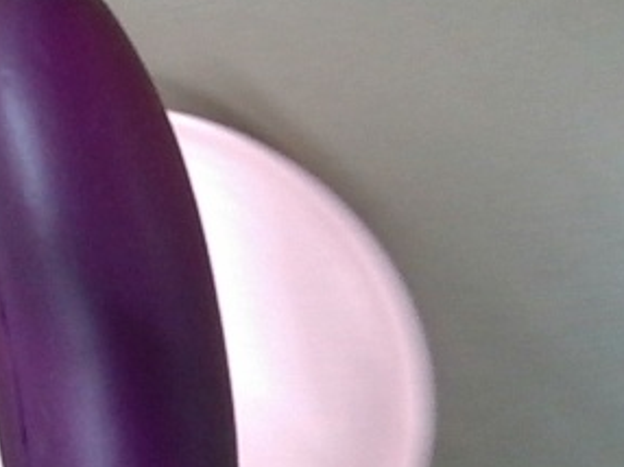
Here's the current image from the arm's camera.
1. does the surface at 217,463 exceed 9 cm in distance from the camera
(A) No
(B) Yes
(B)
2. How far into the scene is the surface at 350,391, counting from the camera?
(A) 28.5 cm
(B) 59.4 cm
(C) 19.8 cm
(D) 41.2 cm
(A)
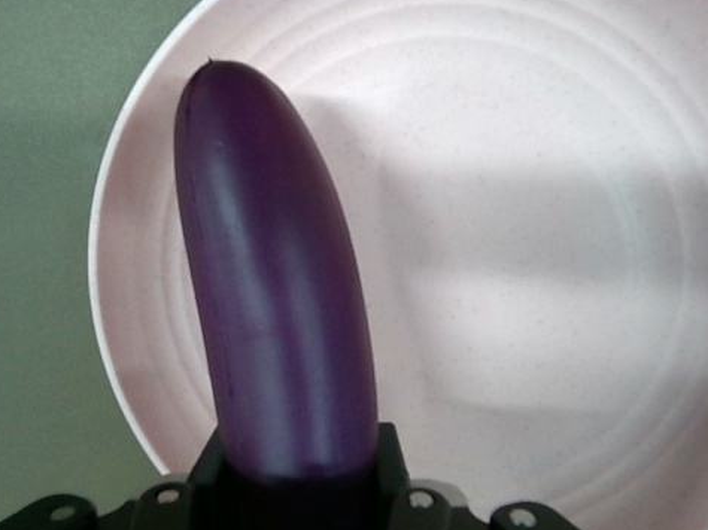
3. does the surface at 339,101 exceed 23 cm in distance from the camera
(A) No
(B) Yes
(A)
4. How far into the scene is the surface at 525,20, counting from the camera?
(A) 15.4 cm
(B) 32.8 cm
(A)
